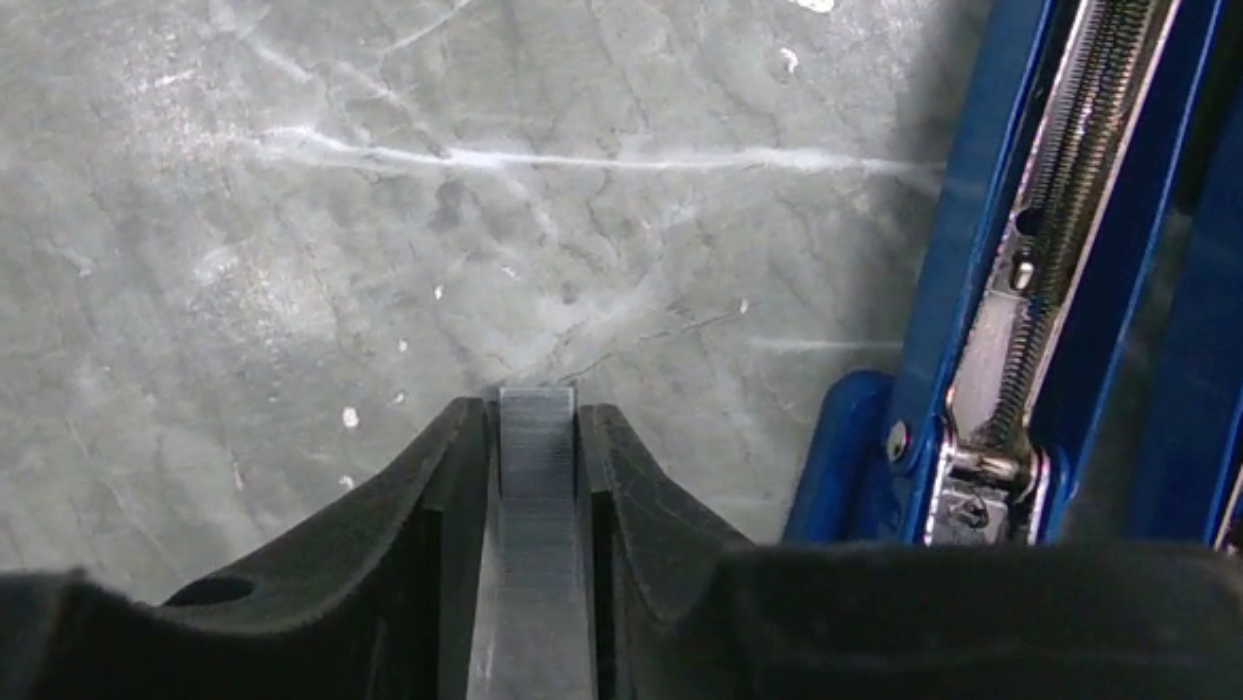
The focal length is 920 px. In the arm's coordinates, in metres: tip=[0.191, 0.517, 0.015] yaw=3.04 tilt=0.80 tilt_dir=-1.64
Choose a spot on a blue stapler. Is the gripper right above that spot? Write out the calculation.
Blue stapler: pixel (1174, 117)
Spot straight below the gripper: (537, 419)
Offset right in the image ~ 0.087 m
Offset up in the image ~ 0.046 m
Image right, in the arm's axes = (cos(yaw), sin(yaw)) = (cos(3.04), sin(3.04)) = (-0.995, 0.101)
Image up, in the arm's axes = (-sin(yaw), cos(yaw)) = (-0.101, -0.995)
Move = offset right * image right + offset up * image up = 0.087 * (-0.995, 0.101) + 0.046 * (-0.101, -0.995) = (-0.091, -0.037) m
Goal = tip + move = (0.191, 0.517) + (-0.091, -0.037) = (0.100, 0.480) m
Distance to move = sqrt((-0.091)**2 + (-0.037)**2) = 0.098 m
Lined up (within 0.02 m)? 0.098 >= 0.02, so no
